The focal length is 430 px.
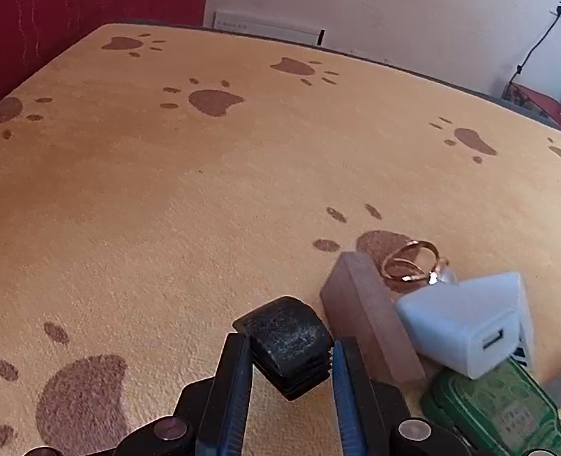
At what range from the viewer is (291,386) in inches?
4.81

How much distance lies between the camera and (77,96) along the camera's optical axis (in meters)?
0.279

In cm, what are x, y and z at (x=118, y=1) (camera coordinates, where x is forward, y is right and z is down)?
(50.7, -22.4, -31.4)

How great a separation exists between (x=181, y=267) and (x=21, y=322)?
73 mm

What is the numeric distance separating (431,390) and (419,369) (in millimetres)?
19

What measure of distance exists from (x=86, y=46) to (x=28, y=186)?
0.720 feet

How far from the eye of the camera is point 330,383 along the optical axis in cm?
15.4

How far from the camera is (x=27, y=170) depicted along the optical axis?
0.690ft

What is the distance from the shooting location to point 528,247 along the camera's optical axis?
246 mm

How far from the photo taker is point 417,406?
0.151 meters

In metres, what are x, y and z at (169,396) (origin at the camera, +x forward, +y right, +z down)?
(0.138, -0.039, 0.058)

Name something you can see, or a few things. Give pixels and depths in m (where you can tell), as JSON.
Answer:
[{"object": "green key fob", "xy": [498, 412], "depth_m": 0.134}, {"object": "white USB charger", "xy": [477, 332], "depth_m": 0.132}, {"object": "gold ring", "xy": [411, 258]}, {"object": "black rubber cap", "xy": [289, 342], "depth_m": 0.123}, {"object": "brown block", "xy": [369, 314], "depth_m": 0.148}]

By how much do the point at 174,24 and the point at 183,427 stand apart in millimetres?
446

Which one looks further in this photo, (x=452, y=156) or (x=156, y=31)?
(x=156, y=31)

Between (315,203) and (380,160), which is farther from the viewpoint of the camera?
(380,160)

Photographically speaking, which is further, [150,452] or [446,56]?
[446,56]

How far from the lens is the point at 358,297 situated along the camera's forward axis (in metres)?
0.154

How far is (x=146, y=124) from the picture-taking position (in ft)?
0.866
